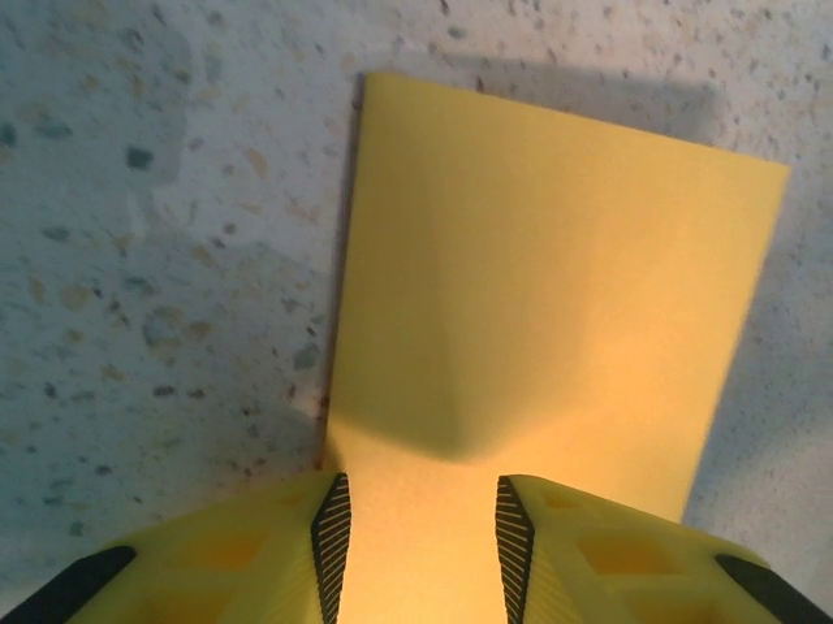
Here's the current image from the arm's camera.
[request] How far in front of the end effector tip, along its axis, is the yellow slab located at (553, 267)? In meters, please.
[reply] In the pointing direction, the distance still to close between the jaws and the yellow slab located at (553, 267) is 0.023 meters.
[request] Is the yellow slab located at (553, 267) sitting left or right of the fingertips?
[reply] Relative to the end effector, the yellow slab located at (553, 267) falls on the right.
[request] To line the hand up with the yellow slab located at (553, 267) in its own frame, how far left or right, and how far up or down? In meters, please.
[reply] To center the yellow slab located at (553, 267) on the tool axis, the gripper moves 0.024 meters right and 0.036 meters up.
